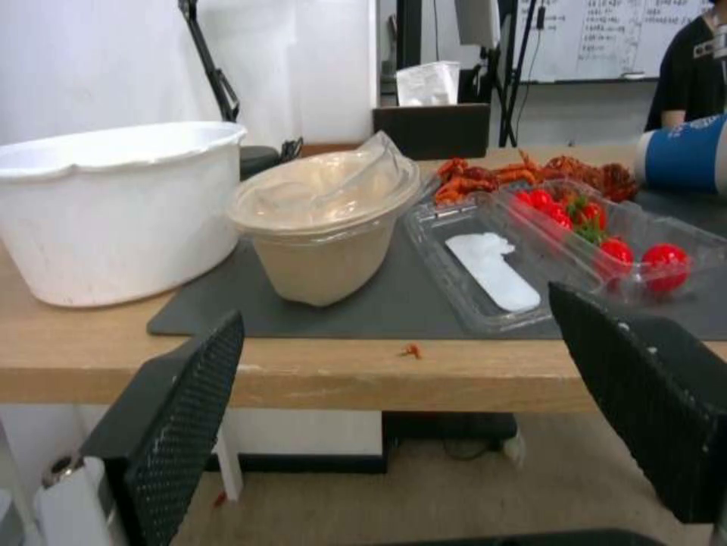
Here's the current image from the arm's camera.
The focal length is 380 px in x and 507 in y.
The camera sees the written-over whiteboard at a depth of 2.38 m.
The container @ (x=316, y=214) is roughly 0.16 m across.
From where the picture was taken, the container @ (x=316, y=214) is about 0.24 m away.
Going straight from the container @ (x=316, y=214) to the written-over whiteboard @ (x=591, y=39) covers 2.87 m.
